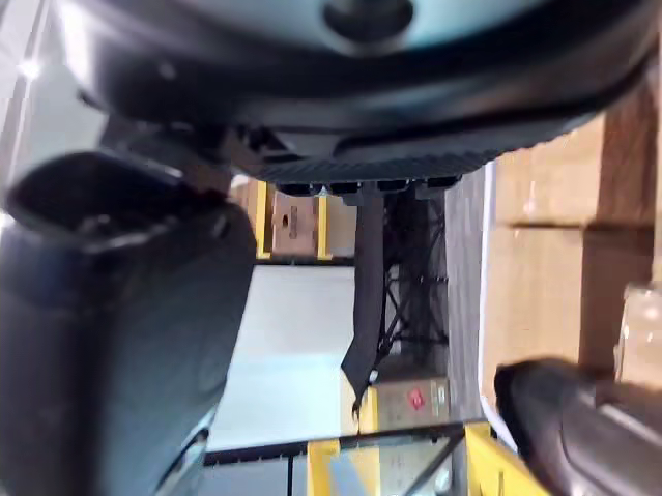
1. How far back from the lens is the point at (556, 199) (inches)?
The camera is 13.9 in from the point at (556, 199).
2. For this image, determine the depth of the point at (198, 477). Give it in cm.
7.0 cm, roughly.
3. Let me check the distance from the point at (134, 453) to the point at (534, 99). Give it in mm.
Estimated: 87 mm.
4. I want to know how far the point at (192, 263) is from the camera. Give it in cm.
5.3 cm or so.
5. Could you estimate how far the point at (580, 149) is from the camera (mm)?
324 mm from the camera.
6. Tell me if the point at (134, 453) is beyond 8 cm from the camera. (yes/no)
No
